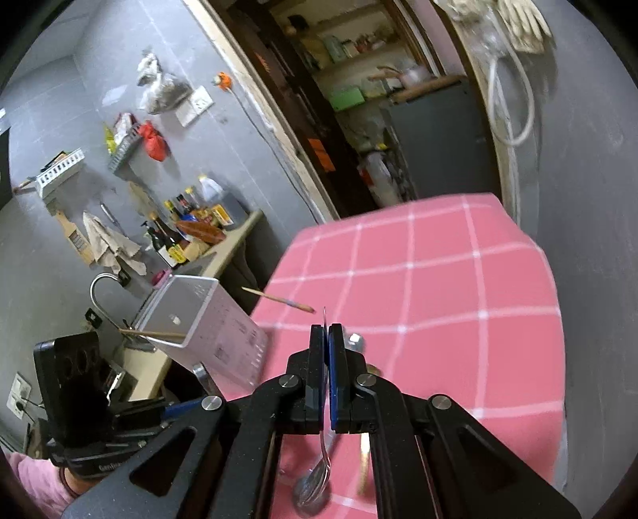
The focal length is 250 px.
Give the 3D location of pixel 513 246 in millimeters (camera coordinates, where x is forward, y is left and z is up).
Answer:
(256, -263, 31)

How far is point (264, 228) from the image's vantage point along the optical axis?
0.994m

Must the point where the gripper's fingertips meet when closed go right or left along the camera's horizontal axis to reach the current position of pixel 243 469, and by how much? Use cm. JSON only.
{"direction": "left", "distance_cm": 1.9}

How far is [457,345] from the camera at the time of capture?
0.219 meters

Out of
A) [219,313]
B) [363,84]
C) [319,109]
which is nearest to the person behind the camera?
[219,313]

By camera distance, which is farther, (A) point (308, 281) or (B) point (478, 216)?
(A) point (308, 281)

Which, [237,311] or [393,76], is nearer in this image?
[237,311]

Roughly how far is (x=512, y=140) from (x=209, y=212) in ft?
3.787

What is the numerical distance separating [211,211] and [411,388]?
976mm

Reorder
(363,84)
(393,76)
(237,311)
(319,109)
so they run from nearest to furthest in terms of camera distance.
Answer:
(237,311)
(393,76)
(319,109)
(363,84)

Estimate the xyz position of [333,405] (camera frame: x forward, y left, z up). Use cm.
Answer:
(7.1, -0.4, -4.4)

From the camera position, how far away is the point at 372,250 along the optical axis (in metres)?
0.409

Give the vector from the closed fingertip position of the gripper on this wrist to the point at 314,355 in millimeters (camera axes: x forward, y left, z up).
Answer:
(-34, 4, 2)

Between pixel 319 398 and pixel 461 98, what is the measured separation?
47.94 inches

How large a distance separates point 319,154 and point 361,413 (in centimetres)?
155.1

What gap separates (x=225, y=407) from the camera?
0.063 meters

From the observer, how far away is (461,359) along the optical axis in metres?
0.205

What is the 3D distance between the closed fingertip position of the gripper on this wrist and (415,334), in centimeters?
17.8

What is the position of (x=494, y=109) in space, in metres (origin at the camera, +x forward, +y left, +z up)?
(0.405, -0.446, 0.407)

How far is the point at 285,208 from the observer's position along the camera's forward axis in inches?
36.00

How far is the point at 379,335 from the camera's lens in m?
0.293

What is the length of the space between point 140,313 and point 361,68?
2149 mm

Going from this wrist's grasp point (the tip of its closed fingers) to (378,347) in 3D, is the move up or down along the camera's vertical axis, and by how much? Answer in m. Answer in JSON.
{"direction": "down", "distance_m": 0.059}

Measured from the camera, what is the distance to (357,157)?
64.66 inches

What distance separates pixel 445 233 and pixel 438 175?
0.866 meters

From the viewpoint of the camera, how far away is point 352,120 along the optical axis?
171.2 cm

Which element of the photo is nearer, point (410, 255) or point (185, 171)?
point (410, 255)
